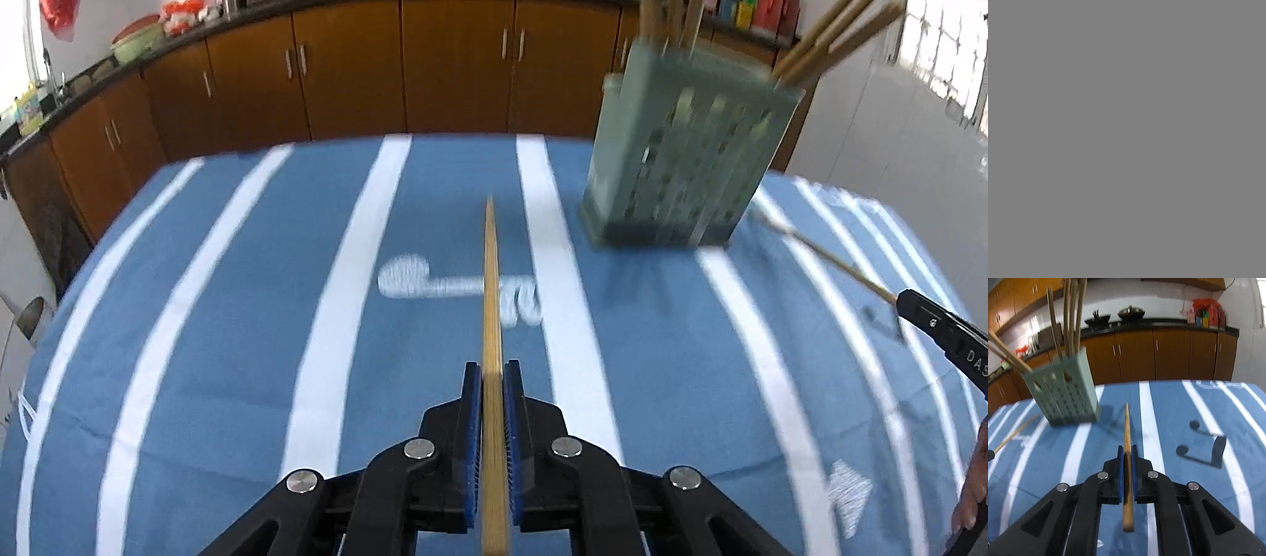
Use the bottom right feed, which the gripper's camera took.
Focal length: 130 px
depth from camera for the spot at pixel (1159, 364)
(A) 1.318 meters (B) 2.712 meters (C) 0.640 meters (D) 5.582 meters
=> (A)
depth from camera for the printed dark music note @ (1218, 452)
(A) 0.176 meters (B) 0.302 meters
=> (A)
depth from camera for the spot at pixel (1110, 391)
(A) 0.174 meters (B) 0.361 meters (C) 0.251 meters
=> (B)
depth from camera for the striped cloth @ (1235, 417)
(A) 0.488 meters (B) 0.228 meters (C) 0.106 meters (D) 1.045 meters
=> (B)
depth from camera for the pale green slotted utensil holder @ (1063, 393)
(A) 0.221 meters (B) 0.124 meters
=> (A)
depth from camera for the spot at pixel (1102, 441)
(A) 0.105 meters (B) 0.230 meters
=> (B)
